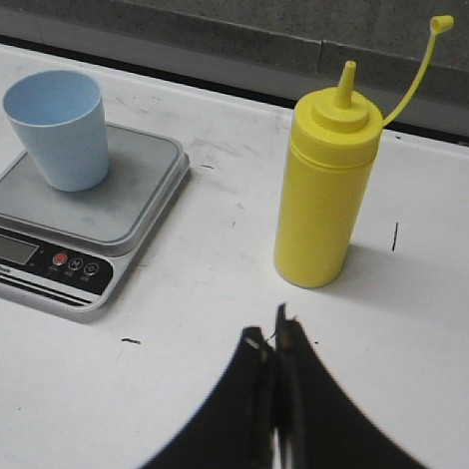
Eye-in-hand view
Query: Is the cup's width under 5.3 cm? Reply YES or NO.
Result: NO
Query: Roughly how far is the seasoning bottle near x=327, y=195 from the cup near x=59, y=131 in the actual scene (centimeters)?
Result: approx. 20.8 cm
